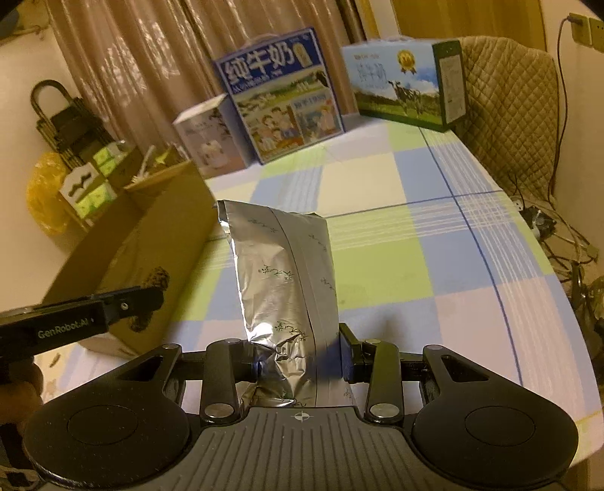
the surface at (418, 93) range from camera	0.492m
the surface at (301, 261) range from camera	0.133m
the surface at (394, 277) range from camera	0.323m
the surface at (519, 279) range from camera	0.255m
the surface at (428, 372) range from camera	0.075m
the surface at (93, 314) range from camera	0.125m
